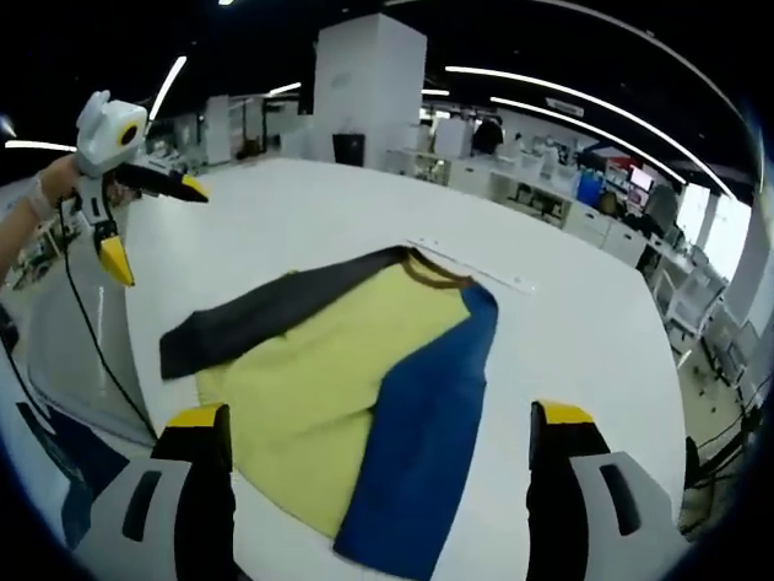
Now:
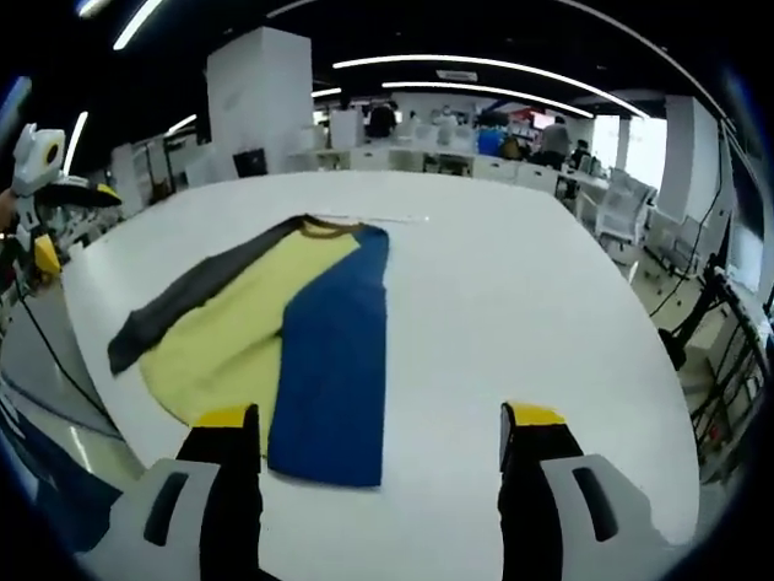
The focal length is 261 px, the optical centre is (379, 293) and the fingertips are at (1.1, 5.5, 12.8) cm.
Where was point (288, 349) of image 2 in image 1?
[378, 432]
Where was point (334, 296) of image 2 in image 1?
[438, 383]
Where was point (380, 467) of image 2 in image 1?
[435, 561]
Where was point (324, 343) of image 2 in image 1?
[417, 438]
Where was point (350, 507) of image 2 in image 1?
out of view
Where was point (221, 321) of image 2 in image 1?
[305, 367]
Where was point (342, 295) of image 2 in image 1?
[446, 384]
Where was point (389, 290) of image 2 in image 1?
[488, 382]
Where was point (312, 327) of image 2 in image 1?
[408, 413]
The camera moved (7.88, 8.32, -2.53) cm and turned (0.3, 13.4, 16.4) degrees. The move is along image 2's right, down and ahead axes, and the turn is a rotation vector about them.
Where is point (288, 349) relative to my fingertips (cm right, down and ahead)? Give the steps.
Same point in image 1: (378, 432)
Lens distortion: too large to triangulate
Depth ≈ 25.0 cm
Right of the camera ≈ -9.2 cm
Down from the camera ≈ 5.7 cm
Offset = (right, down, depth) − fingertips = (-9.2, 5.7, 25.0) − (1.1, 5.5, 12.8) = (-10.3, 0.2, 12.2) cm
Between the fingers? no
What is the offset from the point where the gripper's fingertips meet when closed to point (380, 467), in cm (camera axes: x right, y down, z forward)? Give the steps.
Same point in image 1: (435, 561)
Lens distortion: too large to triangulate
Depth ≈ 16.0 cm
Right of the camera ≈ 0.1 cm
Down from the camera ≈ 12.7 cm
Offset = (right, down, depth) − fingertips = (0.1, 12.7, 16.0) − (1.1, 5.5, 12.8) = (-1.0, 7.2, 3.2) cm
Between the fingers? no
